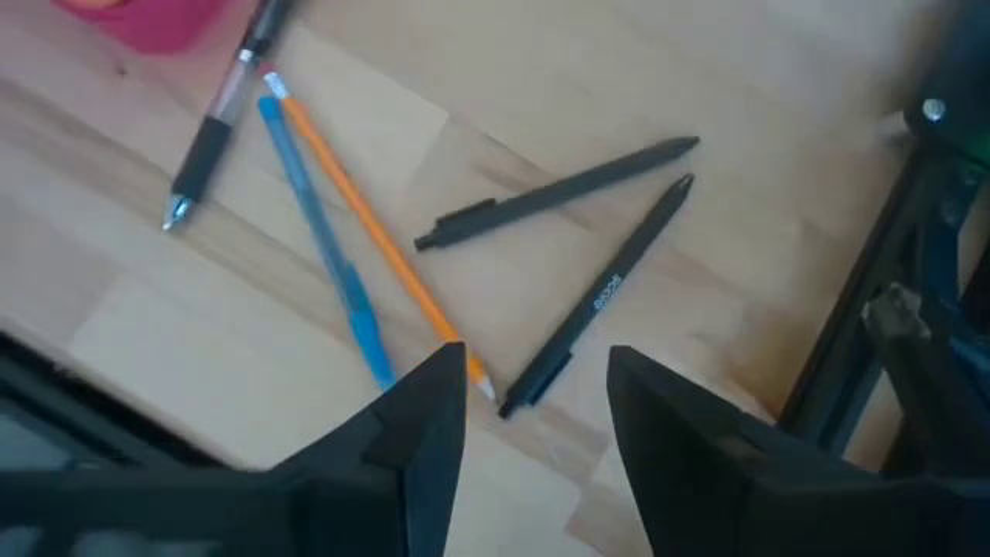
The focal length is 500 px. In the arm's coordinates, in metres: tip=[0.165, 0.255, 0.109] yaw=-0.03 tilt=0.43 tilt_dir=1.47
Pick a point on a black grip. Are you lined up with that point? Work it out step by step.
Black grip: pixel (211, 140)
Spot straight below the gripper: (508, 338)
Gap right in the image ~ -0.138 m
Gap up in the image ~ 0.091 m
Image right, in the arm's axes = (cos(yaw), sin(yaw)) = (cos(-0.03), sin(-0.03)) = (1.000, -0.030)
Image up, in the arm's axes = (-sin(yaw), cos(yaw)) = (0.030, 1.000)
Move = gap right * image right + gap up * image up = -0.138 * (1.000, -0.030) + 0.091 * (0.030, 1.000) = (-0.135, 0.095) m
New position = tip + move = (0.165, 0.255) + (-0.135, 0.095) = (0.030, 0.350) m
Distance to move = sqrt((-0.135)**2 + 0.095**2) = 0.165 m
Lined up (within 0.02 m)? 0.165 >= 0.02, so no
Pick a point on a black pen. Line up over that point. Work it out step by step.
Black pen: pixel (545, 369)
Spot straight below the gripper: (508, 338)
Gap right in the image ~ 0.016 m
Gap up in the image ~ -0.014 m
Image right, in the arm's axes = (cos(yaw), sin(yaw)) = (cos(-0.03), sin(-0.03)) = (1.000, -0.030)
Image up, in the arm's axes = (-sin(yaw), cos(yaw)) = (0.030, 1.000)
Move = gap right * image right + gap up * image up = 0.016 * (1.000, -0.030) + (-0.014) * (0.030, 1.000) = (0.016, -0.014) m
New position = tip + move = (0.165, 0.255) + (0.016, -0.014) = (0.181, 0.241) m
Distance to move = sqrt(0.016**2 + (-0.014)**2) = 0.021 m
Already lined up (within 0.02 m)? 0.021 >= 0.02, so no
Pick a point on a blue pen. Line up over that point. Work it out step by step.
Blue pen: pixel (342, 271)
Spot straight below the gripper: (508, 338)
Gap right in the image ~ -0.077 m
Gap up in the image ~ 0.031 m
Image right, in the arm's axes = (cos(yaw), sin(yaw)) = (cos(-0.03), sin(-0.03)) = (1.000, -0.030)
Image up, in the arm's axes = (-sin(yaw), cos(yaw)) = (0.030, 1.000)
Move = gap right * image right + gap up * image up = -0.077 * (1.000, -0.030) + 0.031 * (0.030, 1.000) = (-0.076, 0.033) m
New position = tip + move = (0.165, 0.255) + (-0.076, 0.033) = (0.089, 0.288) m
Distance to move = sqrt((-0.076)**2 + 0.033**2) = 0.083 m
Already lined up (within 0.02 m)? 0.083 >= 0.02, so no
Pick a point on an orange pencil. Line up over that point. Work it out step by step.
Orange pencil: pixel (303, 126)
Spot straight below the gripper: (508, 338)
Gap right in the image ~ -0.096 m
Gap up in the image ~ 0.099 m
Image right, in the arm's axes = (cos(yaw), sin(yaw)) = (cos(-0.03), sin(-0.03)) = (1.000, -0.030)
Image up, in the arm's axes = (-sin(yaw), cos(yaw)) = (0.030, 1.000)
Move = gap right * image right + gap up * image up = -0.096 * (1.000, -0.030) + 0.099 * (0.030, 1.000) = (-0.093, 0.102) m
New position = tip + move = (0.165, 0.255) + (-0.093, 0.102) = (0.072, 0.357) m
Distance to move = sqrt((-0.093)**2 + 0.102**2) = 0.138 m
Already lined up (within 0.02 m)? 0.138 >= 0.02, so no
